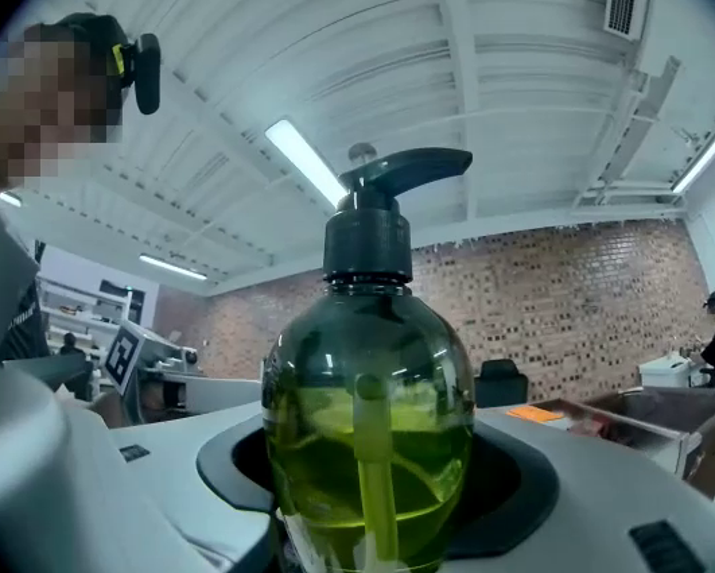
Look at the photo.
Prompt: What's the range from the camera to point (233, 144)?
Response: 1.51 meters.

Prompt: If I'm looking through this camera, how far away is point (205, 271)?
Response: 4.36 meters.

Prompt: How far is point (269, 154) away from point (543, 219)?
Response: 3.30 meters.

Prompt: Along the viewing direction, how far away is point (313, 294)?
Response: 3.39 meters.

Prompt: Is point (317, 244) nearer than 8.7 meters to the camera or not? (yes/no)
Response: Yes.

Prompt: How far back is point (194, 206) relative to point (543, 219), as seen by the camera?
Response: 0.50 meters.

